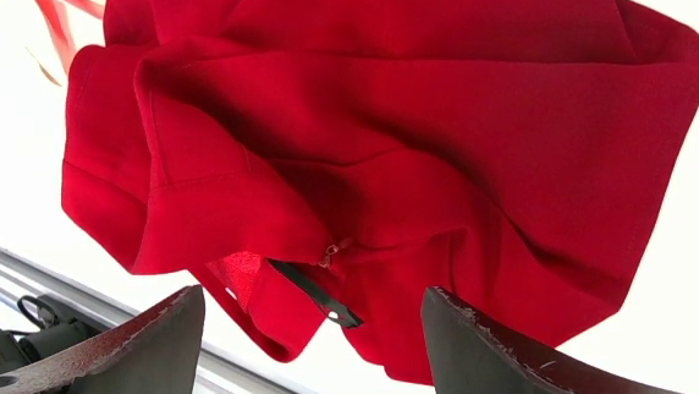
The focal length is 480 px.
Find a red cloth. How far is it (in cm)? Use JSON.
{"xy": [469, 124], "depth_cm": 22.8}
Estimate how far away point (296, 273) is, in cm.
23.8
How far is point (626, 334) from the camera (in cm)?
24.8
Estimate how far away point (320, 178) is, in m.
0.246
